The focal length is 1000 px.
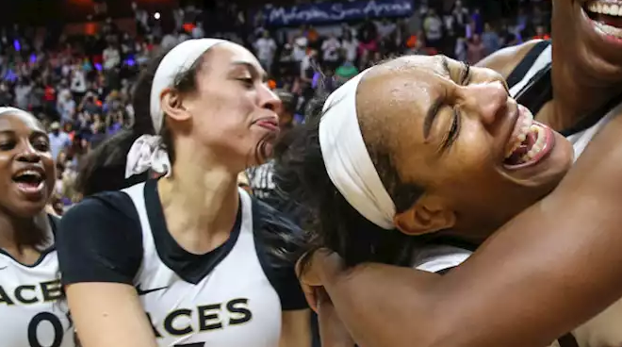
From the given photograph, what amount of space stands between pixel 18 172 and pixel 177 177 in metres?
0.82

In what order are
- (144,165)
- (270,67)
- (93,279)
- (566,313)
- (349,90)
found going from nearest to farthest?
(566,313) < (349,90) < (93,279) < (144,165) < (270,67)

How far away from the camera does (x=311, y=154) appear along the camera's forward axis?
167cm

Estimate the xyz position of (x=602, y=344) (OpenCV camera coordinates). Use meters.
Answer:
(0.47, 0.28, 1.62)

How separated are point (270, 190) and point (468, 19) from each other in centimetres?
1470

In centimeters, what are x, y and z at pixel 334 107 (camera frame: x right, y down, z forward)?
(4, -10, 158)

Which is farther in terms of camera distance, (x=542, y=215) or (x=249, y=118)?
(x=249, y=118)

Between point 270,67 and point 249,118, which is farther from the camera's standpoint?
point 270,67

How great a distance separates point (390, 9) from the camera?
18967 mm

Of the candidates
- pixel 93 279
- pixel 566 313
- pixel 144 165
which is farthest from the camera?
pixel 144 165

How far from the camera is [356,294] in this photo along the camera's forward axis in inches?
58.4

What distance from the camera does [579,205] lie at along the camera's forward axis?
1.33 meters

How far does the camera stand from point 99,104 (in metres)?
19.1

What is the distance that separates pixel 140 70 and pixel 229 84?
440 mm

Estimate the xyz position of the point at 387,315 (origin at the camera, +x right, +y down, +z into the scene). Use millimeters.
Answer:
(108, 199, 1400)

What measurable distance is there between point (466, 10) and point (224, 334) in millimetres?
15477

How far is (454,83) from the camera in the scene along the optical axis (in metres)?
1.50

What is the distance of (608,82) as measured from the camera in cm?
162

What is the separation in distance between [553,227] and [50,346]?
2067 millimetres

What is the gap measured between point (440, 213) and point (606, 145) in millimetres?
265

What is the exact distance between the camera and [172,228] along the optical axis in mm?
2439

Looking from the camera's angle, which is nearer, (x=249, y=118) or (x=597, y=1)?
(x=597, y=1)

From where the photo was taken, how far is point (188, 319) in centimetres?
236
